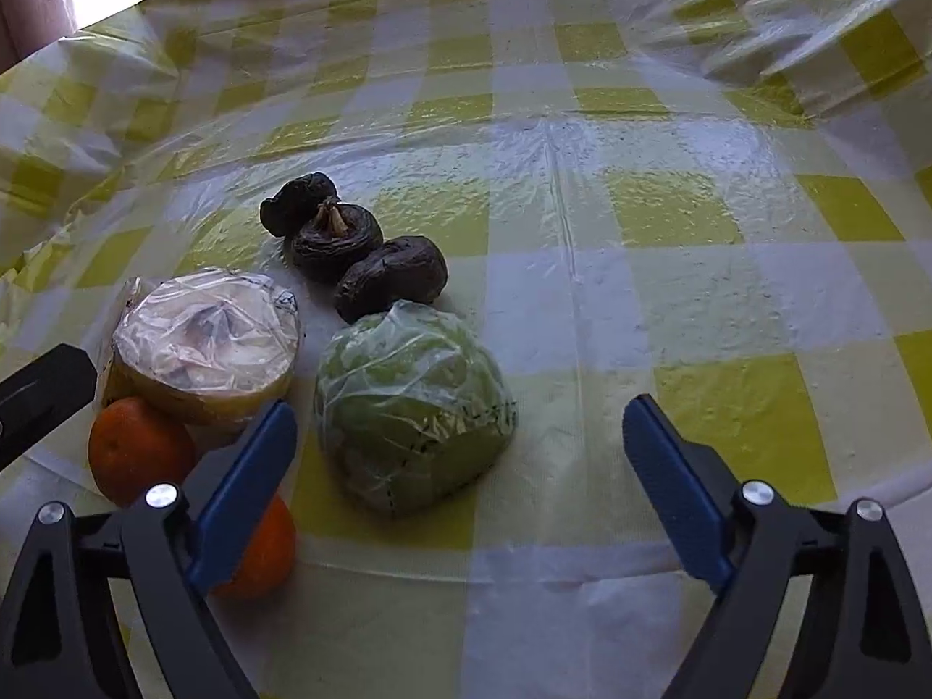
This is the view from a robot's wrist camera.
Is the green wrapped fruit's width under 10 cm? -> yes
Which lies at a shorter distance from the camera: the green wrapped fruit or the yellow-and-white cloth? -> the green wrapped fruit
